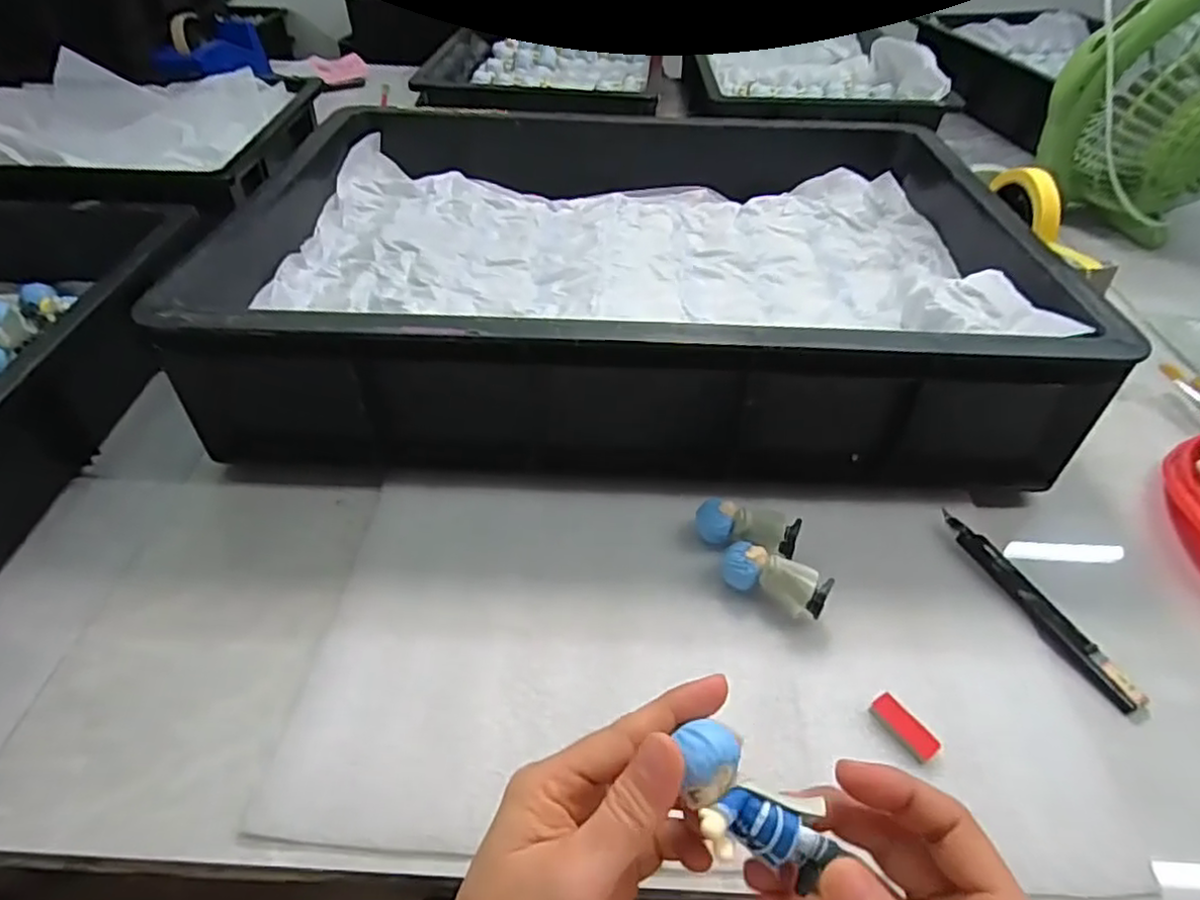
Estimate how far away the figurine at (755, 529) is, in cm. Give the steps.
Edge pixels: (695, 517), (797, 540)
Real size across the line of sight ≈ 6.5 cm
Size in the image = √((797 - 695)² + (540 - 517)²) = 105 px
Focal length ≈ 660 px
Depth = focal length · real size / size in the image = 660 · 6.5 / 105 = 40.9 cm
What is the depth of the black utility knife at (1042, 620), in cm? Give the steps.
Edge pixels: (942, 512), (1141, 711)
Real size across the line of sight ≈ 16.6 cm
Size in the image = √((1141 - 942)² + (711 - 512)²) = 281 px
Depth = focal length · real size / size in the image = 660 · 16.6 / 281 = 39.0 cm
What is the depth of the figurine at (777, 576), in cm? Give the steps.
Edge pixels: (722, 557), (826, 602)
Real size across the line of sight ≈ 6.6 cm
Size in the image = √((826 - 722)² + (602 - 557)²) = 113 px
Depth = focal length · real size / size in the image = 660 · 6.6 / 113 = 38.5 cm
